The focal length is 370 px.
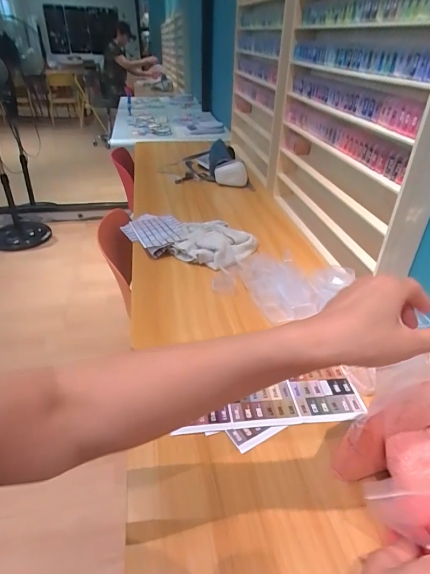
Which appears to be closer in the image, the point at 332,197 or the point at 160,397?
the point at 160,397

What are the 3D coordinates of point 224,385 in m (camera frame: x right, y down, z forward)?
(0.008, 0.078, 0.293)

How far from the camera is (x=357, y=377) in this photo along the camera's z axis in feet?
1.819

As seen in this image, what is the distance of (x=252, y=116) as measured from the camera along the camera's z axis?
1501 millimetres

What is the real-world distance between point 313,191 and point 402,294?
0.747 m

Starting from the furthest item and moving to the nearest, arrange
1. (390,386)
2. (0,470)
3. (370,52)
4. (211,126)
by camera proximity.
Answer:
(211,126) → (370,52) → (390,386) → (0,470)

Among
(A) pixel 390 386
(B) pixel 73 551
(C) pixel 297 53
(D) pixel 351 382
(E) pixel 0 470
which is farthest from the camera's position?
(B) pixel 73 551

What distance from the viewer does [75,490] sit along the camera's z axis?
1093 millimetres

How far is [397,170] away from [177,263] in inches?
18.43

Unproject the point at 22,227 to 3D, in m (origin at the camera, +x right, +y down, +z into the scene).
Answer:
(-1.266, -0.389, 2.424)

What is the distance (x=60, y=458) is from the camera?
28.7 cm

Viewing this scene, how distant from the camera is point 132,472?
42.7 cm

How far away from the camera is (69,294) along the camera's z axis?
6.802ft

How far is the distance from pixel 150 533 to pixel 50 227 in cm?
238.9

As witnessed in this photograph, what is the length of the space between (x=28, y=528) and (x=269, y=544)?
3.175 ft

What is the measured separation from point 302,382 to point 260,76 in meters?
1.065

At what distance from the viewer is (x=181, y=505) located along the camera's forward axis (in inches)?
15.56

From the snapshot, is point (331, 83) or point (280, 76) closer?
point (331, 83)

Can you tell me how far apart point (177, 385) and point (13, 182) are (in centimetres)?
275.0

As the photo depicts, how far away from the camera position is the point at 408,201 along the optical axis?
57.2 cm

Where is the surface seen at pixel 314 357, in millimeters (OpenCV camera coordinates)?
(76, 54, 282)

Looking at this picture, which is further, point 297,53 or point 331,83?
point 297,53

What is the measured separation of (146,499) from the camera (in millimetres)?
399
